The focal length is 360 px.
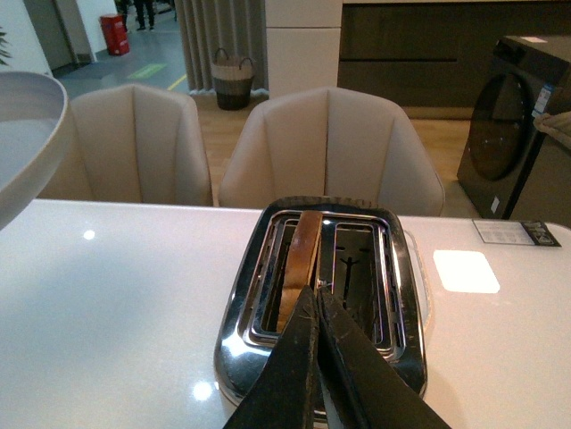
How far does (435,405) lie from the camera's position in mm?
408

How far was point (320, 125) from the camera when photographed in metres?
0.848

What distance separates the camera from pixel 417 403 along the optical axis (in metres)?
0.061

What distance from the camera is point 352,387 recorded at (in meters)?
0.065

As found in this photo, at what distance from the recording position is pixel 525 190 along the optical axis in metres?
1.634

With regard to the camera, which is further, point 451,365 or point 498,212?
point 498,212

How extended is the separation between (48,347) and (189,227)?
0.301 metres

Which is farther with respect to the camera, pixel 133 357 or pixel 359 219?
pixel 133 357

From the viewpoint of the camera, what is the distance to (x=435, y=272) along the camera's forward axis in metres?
0.583

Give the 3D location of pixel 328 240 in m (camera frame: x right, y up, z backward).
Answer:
(0.042, -0.021, -0.348)

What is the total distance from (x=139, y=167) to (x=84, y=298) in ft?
1.592

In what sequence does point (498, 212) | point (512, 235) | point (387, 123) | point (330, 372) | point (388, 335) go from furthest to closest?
point (498, 212)
point (387, 123)
point (512, 235)
point (388, 335)
point (330, 372)

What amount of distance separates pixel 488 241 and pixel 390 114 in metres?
0.358

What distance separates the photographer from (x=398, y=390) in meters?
0.064

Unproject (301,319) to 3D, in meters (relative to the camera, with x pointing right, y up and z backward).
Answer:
(0.004, -0.023, -0.083)

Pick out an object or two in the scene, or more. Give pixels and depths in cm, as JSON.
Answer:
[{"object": "dark appliance", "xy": [526, 124], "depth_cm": 160.6}, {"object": "bread", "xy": [301, 255], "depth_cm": 28.5}, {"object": "toaster", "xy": [326, 259], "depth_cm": 32.4}]

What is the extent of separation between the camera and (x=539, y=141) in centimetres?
152.9

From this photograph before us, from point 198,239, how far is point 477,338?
480 mm
